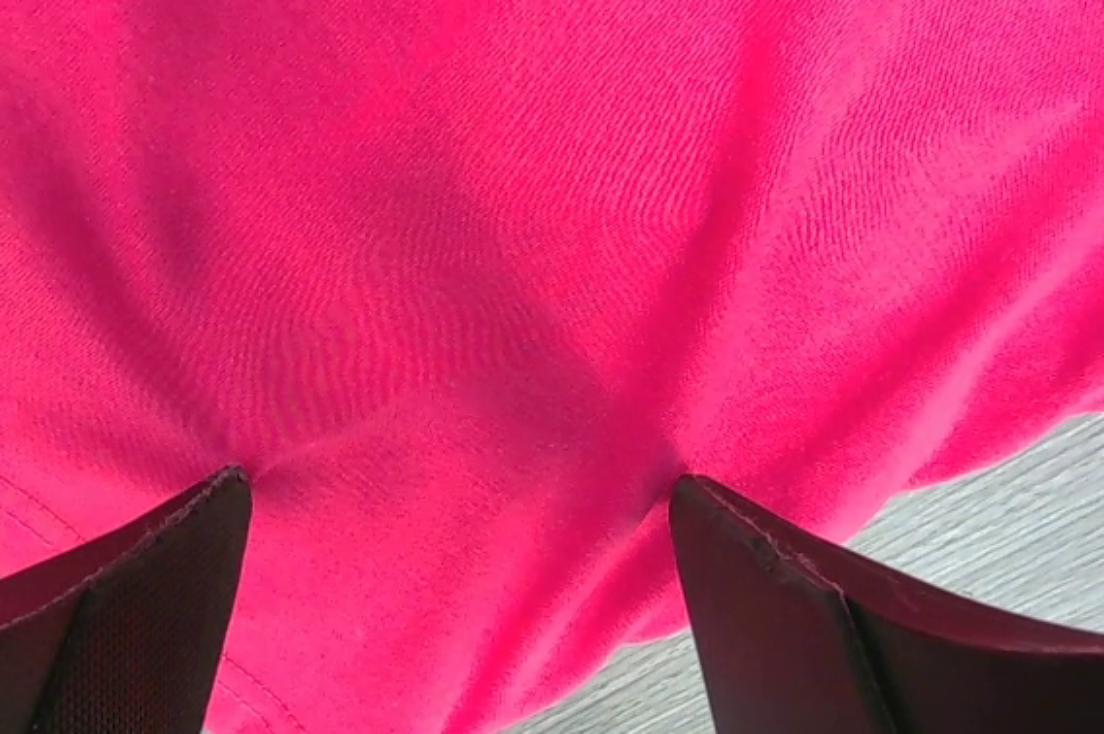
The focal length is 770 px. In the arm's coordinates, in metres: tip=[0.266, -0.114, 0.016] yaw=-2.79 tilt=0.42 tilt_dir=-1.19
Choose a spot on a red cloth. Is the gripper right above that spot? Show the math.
Red cloth: at (471, 228)
Going straight down, the gripper lands at: (467, 476)
Gap right in the picture ≈ 0.002 m
Gap up in the picture ≈ 0.051 m
Picture right, in the arm's axes = (cos(yaw), sin(yaw)) = (cos(-2.79), sin(-2.79)) = (-0.939, -0.344)
Picture up, in the arm's axes = (-sin(yaw), cos(yaw)) = (0.344, -0.939)
Move = gap right · picture right + gap up · picture up = 0.002 · (-0.939, -0.344) + 0.051 · (0.344, -0.939) = (0.016, -0.049) m
Target = tip + move = (0.266, -0.114) + (0.016, -0.049) = (0.282, -0.163) m
Length of the move = √(0.016² + (-0.049)²) = 0.052 m
Lined up (within 0.02 m)? 0.052 ≥ 0.02, so no
